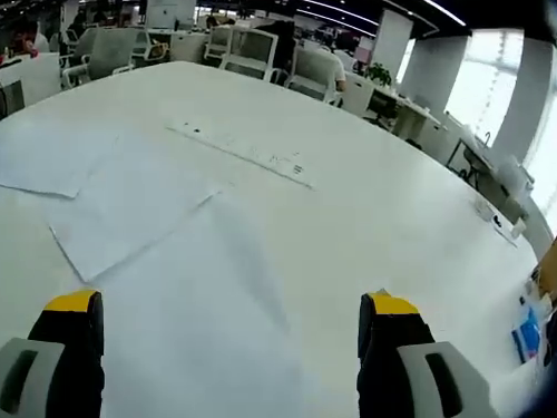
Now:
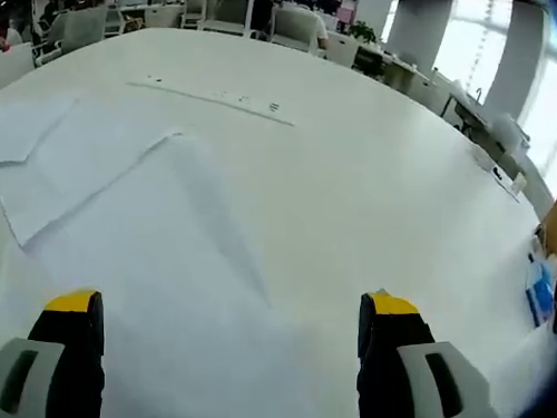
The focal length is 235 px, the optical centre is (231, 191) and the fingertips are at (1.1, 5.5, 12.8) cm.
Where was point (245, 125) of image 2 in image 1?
[274, 187]
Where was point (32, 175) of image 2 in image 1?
[83, 212]
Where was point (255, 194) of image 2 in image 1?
[282, 254]
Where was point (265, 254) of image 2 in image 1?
[288, 304]
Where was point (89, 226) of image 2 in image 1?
[145, 273]
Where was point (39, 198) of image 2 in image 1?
[93, 239]
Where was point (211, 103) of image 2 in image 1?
[244, 161]
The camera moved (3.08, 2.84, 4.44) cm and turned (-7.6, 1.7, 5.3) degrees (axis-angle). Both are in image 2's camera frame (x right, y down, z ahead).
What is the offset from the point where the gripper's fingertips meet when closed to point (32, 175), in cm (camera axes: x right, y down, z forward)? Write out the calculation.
Same point in image 1: (83, 212)
Lens distortion: too large to triangulate
Depth ≈ 18.3 cm
Right of the camera ≈ -21.1 cm
Down from the camera ≈ -1.7 cm
Offset = (right, down, depth) - fingertips = (-21.1, -1.7, 18.3) - (1.1, 5.5, 12.8) = (-22.2, -7.2, 5.5) cm
Is that point where the fingertips would close? no
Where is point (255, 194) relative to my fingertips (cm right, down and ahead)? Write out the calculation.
Same point in image 1: (282, 254)
Lens distortion: too large to triangulate
Depth ≈ 20.4 cm
Right of the camera = (x - centre x) × depth / focal length = (255 - 231) × 20.4 / 235 = 2.1 cm
Down from the camera = (y - centre y) × depth / focal length = (194 - 191) × 20.4 / 235 = 0.3 cm
Offset = (right, down, depth) - fingertips = (2.1, 0.3, 20.4) - (1.1, 5.5, 12.8) = (1.0, -5.2, 7.6) cm
Is that point where the fingertips would close? no
